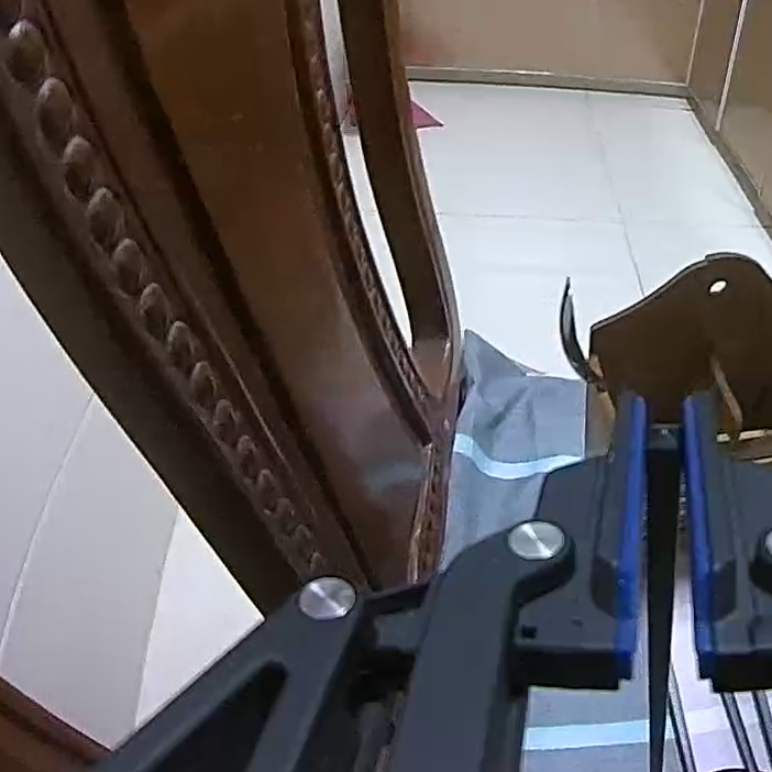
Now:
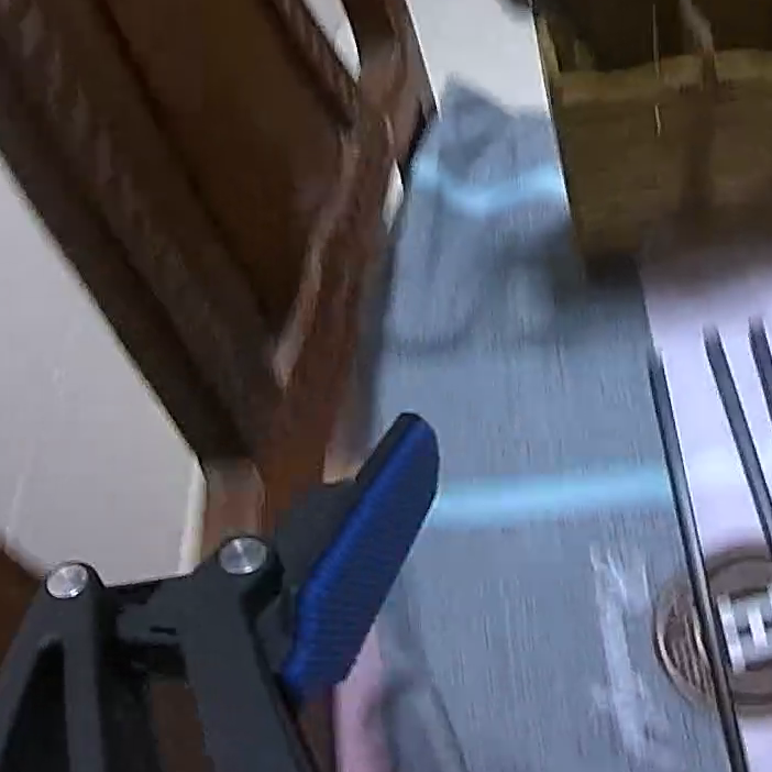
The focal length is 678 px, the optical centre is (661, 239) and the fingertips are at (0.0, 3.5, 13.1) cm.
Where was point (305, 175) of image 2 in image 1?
[390, 464]
